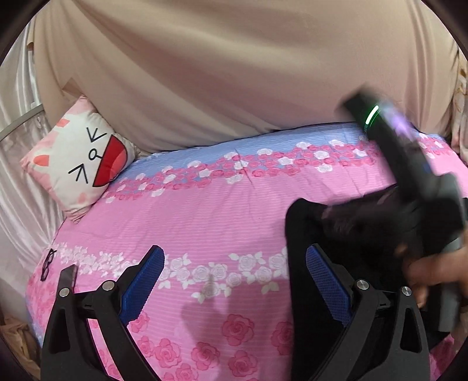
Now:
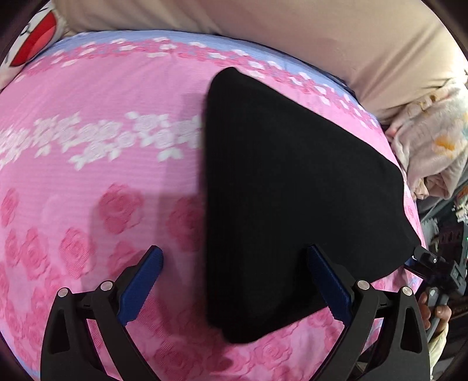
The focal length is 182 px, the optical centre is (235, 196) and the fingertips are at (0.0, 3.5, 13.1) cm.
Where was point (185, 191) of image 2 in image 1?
[283, 315]
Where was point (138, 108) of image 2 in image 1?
[237, 248]
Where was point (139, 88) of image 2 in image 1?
[232, 226]
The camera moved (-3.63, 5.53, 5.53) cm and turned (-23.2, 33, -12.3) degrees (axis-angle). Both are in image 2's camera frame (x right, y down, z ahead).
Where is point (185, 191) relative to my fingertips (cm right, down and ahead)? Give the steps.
In image 1: (283, 315)
Lens distortion: too large to triangulate
Depth by eye: about 13.9 cm
Right of the camera = (x - centre x) * depth / focal length = (185 - 235) * 13.9 / 182 = -3.8 cm
Down from the camera = (y - centre y) * depth / focal length = (191 - 196) * 13.9 / 182 = -0.4 cm
From the fingertips = (right, down, depth) - fingertips = (-3.8, -0.4, 13.9) - (0.0, 3.5, 13.1) = (-3.8, -3.9, 0.8) cm
Between the fingers? no
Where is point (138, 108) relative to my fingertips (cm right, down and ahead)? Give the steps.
In image 1: (237, 248)
Lens distortion: too large to triangulate
Depth by eye: about 16.0 cm
Right of the camera: about -10.5 cm
Down from the camera: about -9.6 cm
From the fingertips = (right, down, depth) - fingertips = (-10.5, -9.6, 16.0) - (0.0, 3.5, 13.1) = (-10.5, -13.1, 2.9) cm
Between the fingers? no
